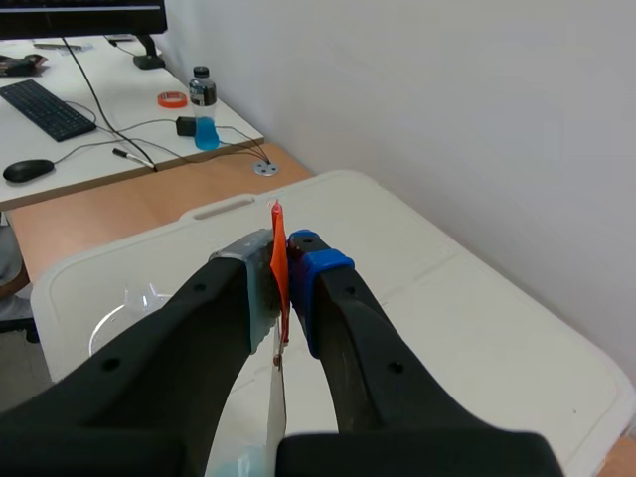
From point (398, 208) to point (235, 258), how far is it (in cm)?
58.2

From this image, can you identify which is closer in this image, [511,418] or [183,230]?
[511,418]

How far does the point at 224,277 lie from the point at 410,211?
1.954 feet

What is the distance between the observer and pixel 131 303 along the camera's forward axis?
368 mm

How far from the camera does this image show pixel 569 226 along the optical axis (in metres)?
0.589

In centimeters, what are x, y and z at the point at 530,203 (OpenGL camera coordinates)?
(33.5, 5.4, -62.8)

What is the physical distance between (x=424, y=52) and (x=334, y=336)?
712mm

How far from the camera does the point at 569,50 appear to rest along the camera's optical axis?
514 millimetres

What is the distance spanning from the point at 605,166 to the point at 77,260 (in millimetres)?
713

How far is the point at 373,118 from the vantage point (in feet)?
2.745

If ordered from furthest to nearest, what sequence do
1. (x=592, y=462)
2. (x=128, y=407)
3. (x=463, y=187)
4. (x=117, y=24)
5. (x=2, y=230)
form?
(x=117, y=24) → (x=2, y=230) → (x=463, y=187) → (x=592, y=462) → (x=128, y=407)

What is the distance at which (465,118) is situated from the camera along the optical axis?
666mm

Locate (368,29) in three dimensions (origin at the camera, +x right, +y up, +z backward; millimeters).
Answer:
(87, 408, -761)

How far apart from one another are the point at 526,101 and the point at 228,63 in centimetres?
95.8

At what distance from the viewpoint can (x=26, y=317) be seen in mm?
1365

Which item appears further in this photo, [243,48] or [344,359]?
[243,48]

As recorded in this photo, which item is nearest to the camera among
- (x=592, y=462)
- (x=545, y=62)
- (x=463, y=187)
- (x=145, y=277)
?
(x=592, y=462)

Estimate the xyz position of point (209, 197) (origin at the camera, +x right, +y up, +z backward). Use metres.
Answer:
(-0.283, 0.096, -0.960)

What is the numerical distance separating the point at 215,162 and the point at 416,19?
2.084 ft

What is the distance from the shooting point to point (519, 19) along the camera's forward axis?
0.548 meters

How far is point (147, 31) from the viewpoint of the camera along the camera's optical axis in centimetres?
126.2

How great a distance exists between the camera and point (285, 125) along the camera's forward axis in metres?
1.104

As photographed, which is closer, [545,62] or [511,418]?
[511,418]
